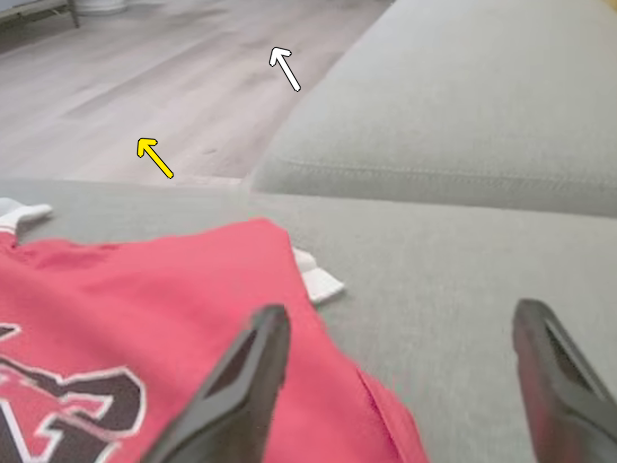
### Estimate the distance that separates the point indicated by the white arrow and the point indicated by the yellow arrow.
102.6 centimeters

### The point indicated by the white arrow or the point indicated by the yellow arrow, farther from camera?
the point indicated by the white arrow

